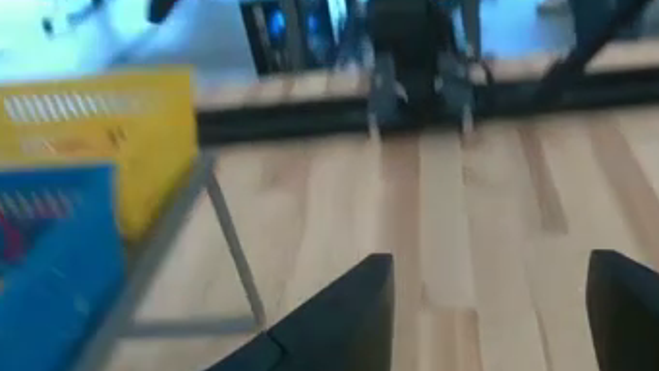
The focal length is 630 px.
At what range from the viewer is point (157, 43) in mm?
3764

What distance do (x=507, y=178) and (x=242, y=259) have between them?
0.282 metres

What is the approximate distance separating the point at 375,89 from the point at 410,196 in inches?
7.98

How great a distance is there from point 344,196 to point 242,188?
0.120 meters

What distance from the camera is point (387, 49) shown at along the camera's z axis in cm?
67.3

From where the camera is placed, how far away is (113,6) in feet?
15.040

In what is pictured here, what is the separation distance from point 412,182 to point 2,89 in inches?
14.10

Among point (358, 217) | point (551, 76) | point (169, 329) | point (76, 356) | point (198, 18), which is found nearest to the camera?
point (76, 356)

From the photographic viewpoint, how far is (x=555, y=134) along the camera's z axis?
2.184 feet

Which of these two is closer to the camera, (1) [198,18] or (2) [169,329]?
(2) [169,329]

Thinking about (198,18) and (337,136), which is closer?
(337,136)

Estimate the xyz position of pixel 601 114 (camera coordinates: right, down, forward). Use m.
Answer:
(0.314, -0.081, 0.679)

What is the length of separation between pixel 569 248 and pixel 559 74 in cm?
25.8

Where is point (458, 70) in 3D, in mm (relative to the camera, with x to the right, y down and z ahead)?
(150, -133, 707)

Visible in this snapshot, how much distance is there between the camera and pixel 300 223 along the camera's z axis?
2.023ft

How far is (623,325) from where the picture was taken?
3.31 inches

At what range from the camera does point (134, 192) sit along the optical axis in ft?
1.140

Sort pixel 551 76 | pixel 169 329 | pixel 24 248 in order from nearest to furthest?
pixel 24 248
pixel 169 329
pixel 551 76

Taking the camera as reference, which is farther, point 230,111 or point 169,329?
point 230,111

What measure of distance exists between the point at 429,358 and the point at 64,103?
29.5 centimetres

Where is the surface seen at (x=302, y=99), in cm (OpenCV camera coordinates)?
(-3.1, -11.0, 81.8)

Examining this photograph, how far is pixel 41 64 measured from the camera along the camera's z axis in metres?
3.783

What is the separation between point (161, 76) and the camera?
0.405 meters
